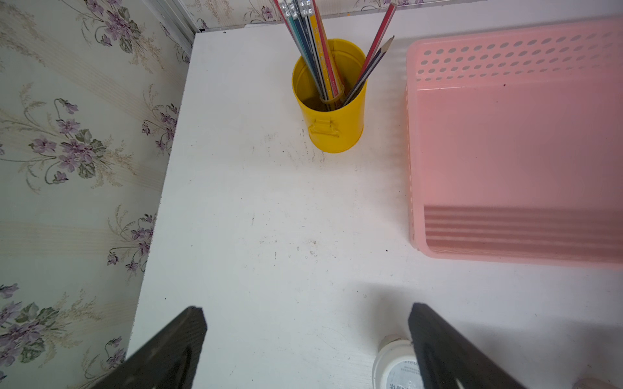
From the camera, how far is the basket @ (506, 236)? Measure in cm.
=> Looks like 28.1 cm.
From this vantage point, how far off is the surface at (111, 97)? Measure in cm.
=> It's about 36.0 cm away.
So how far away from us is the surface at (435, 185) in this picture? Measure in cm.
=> That's 31.0 cm.
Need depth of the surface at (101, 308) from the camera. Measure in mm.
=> Looks like 355 mm.
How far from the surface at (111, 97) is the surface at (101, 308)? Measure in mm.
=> About 324 mm apart.
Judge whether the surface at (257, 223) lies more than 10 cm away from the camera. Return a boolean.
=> True
